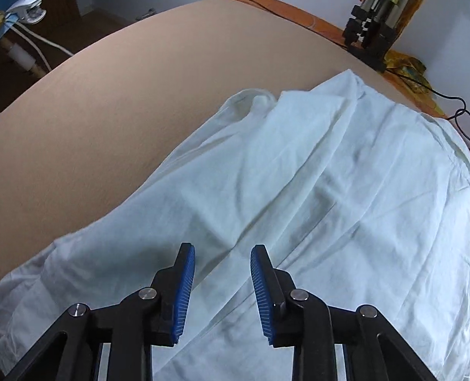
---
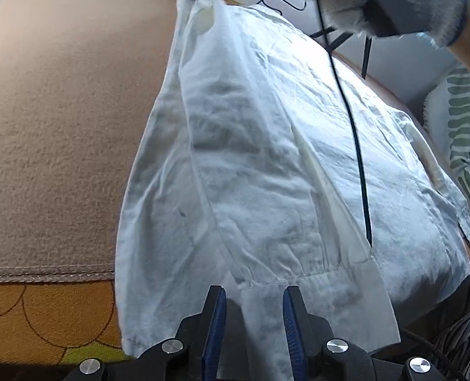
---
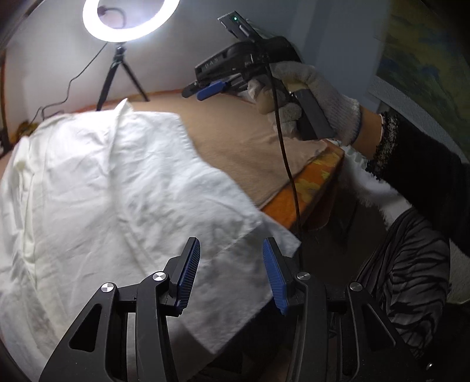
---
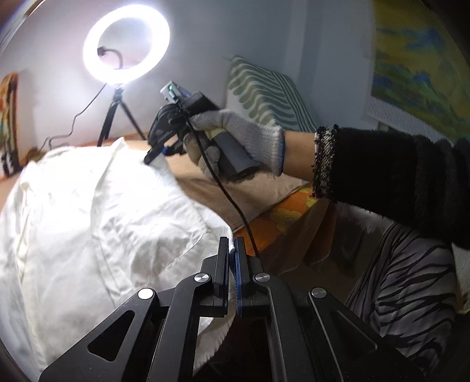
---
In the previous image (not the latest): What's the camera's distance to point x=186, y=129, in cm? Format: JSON {"estimate_cm": 31.3}
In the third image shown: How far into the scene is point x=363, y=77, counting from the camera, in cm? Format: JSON {"estimate_cm": 82.2}
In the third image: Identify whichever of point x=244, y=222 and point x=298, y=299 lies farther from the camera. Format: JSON {"estimate": "point x=244, y=222"}
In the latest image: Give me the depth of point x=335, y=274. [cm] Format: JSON {"estimate_cm": 54.7}
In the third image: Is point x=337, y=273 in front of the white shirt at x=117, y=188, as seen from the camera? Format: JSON {"estimate": false}
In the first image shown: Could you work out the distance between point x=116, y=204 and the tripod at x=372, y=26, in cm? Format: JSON {"estimate_cm": 44.0}
